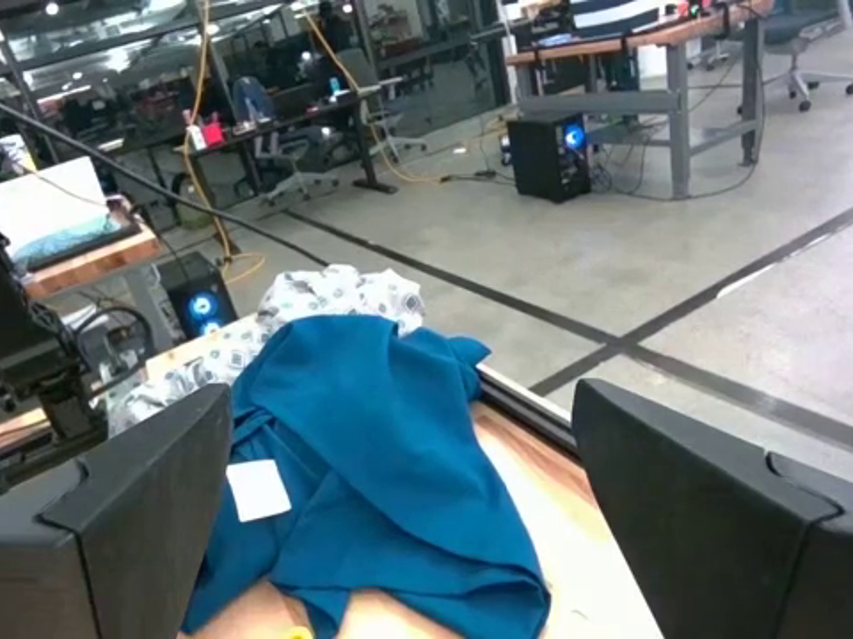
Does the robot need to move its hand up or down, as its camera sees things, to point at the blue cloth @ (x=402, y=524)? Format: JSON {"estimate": "down"}
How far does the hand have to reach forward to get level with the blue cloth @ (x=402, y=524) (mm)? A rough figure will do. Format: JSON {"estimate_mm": 254}
